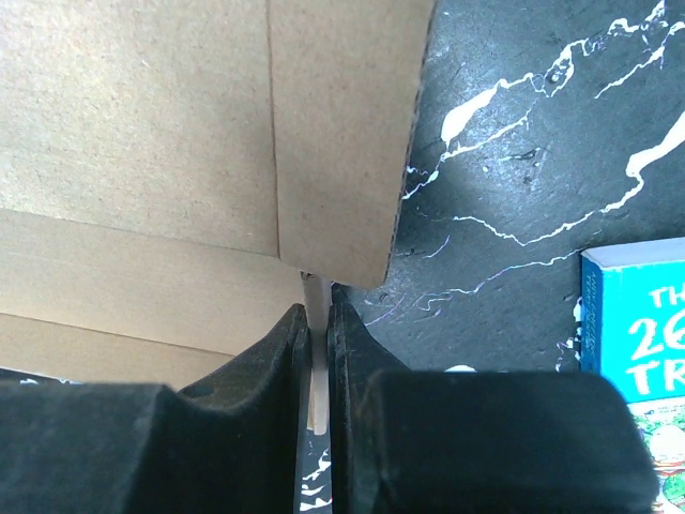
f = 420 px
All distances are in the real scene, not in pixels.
Measure how far pixel 527,106 and pixel 277,359 are from each other. Tell me briefly. Straight-line distance, pixel 527,106 to pixel 277,359: 136 millimetres.
Looking at this photo, what's the depth of pixel 277,359? Answer in a sentence. Pixel 277,359 has a depth from the camera of 90 millimetres.
Say how far pixel 219,356 is from pixel 262,317. Answer in a sentence. A string stretched from pixel 219,356 to pixel 262,317 would measure 39 millimetres.
I'd like the distance from the camera to pixel 262,317. Answer in a sentence. The distance between the lens and pixel 262,317 is 191 millimetres.
Please give distance of pixel 15,315 from pixel 457,59. Answer in a sentence. The distance from pixel 15,315 to pixel 457,59 is 258 millimetres.
Given pixel 527,106 and pixel 430,245, return the one closer to the camera. Answer in a sentence. Out of pixel 527,106 and pixel 430,245, closest to the camera is pixel 527,106.
Which is closer to the camera if you compare pixel 457,59 and pixel 15,315? Answer in a sentence. In the comparison between pixel 457,59 and pixel 15,315, the closer to the camera is pixel 457,59.
